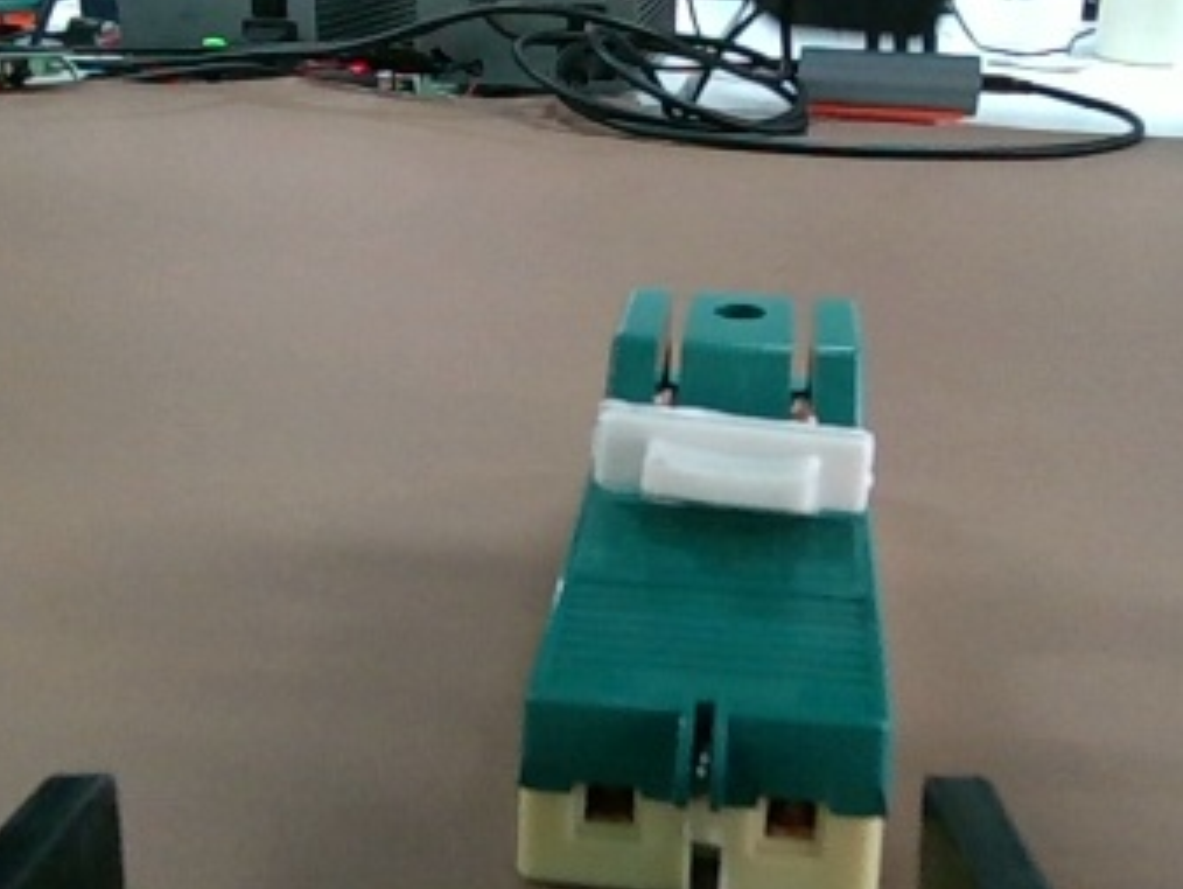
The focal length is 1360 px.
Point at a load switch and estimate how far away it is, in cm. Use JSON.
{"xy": [712, 635], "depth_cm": 17.1}
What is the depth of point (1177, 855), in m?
0.178
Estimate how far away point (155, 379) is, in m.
0.327
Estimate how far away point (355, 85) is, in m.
0.699
